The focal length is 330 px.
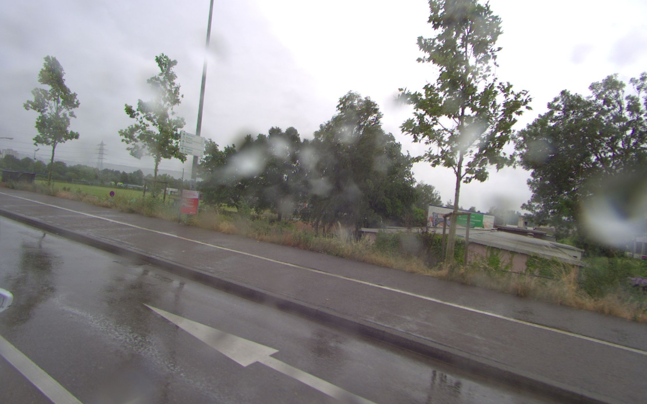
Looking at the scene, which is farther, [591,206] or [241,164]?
[241,164]

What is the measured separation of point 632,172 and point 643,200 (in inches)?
87.1

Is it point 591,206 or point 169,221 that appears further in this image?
point 591,206

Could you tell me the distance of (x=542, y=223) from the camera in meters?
28.9

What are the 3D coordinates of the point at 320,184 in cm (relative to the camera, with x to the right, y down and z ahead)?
(-51, -314, 4084)

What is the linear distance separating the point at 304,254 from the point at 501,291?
15.5ft

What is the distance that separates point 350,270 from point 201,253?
347 cm

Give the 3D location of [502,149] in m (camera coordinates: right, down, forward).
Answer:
(4.56, -1.51, 8.54)

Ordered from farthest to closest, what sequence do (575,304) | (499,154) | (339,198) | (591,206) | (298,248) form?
(339,198) → (591,206) → (298,248) → (499,154) → (575,304)

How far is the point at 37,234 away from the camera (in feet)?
27.1

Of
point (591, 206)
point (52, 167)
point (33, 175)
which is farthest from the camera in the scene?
point (33, 175)

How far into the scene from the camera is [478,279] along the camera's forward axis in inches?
287

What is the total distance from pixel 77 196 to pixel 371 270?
16718 millimetres

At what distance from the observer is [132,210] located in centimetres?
1410

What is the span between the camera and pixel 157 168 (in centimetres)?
1606

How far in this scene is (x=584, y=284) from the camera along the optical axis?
28.1ft

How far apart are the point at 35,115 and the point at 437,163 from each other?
30.2 meters

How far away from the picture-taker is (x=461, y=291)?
676cm

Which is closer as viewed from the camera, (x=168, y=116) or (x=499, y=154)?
(x=499, y=154)

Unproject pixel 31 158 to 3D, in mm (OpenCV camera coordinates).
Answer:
(-22340, -3882, 25274)

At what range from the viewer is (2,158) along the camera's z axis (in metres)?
24.2

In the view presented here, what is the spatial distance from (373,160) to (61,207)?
28.6 m

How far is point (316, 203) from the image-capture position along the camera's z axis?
128 feet
